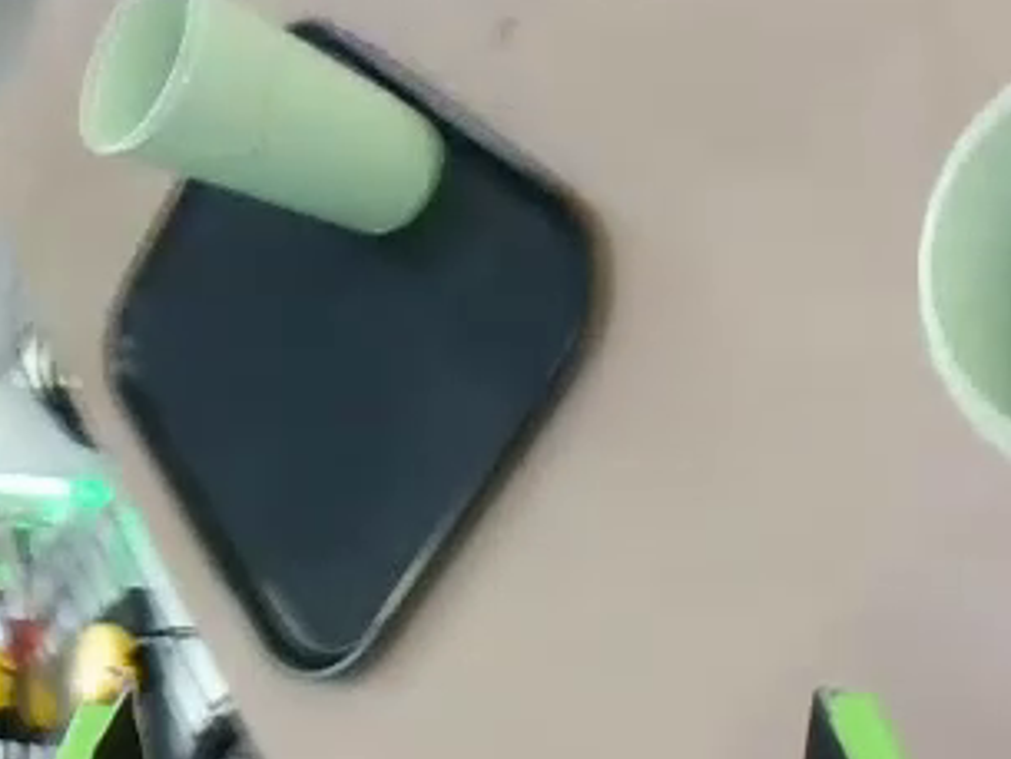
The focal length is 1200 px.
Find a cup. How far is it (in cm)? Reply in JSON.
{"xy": [200, 91], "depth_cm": 48.0}
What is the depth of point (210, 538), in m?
0.637
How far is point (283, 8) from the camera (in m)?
0.737
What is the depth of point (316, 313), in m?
0.629
